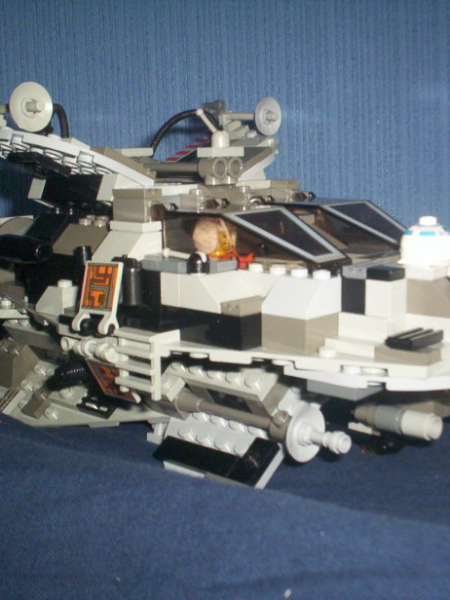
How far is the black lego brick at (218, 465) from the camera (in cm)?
27.0
